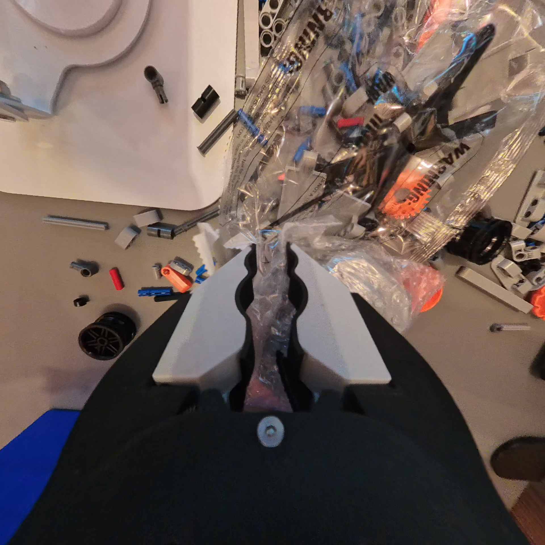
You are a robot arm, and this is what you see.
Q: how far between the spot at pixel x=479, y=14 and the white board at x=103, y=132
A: Estimated: 209 mm.
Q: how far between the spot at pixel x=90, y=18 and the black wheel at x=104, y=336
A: Estimated: 185 mm.
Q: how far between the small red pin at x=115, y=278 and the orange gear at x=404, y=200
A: Estimated: 200 mm.
